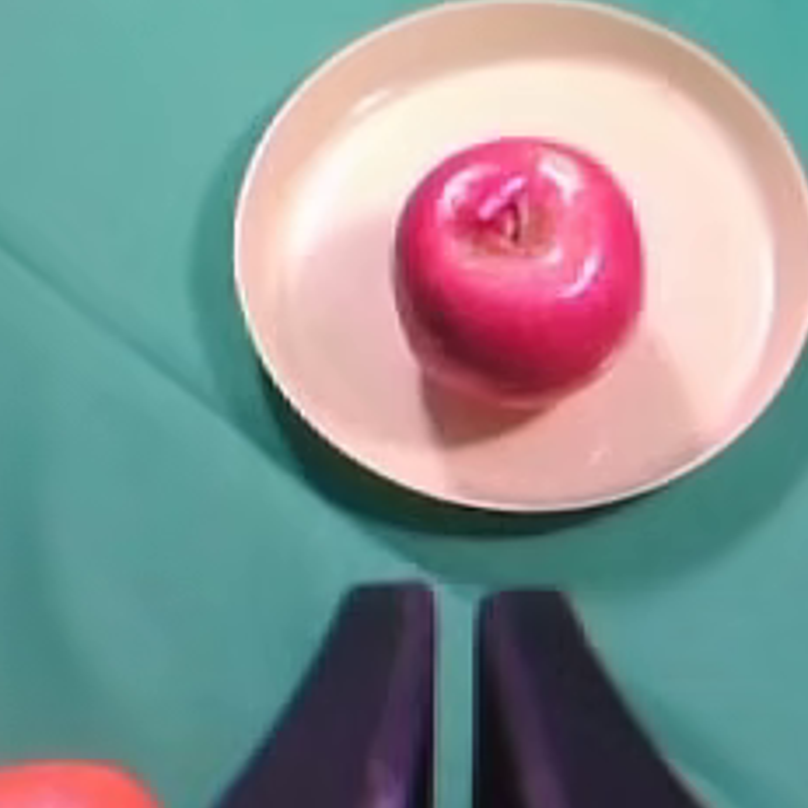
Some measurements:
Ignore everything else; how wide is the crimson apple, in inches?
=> about 3 inches
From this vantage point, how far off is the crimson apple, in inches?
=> about 19 inches
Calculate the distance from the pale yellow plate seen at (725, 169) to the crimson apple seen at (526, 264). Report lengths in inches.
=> about 5 inches
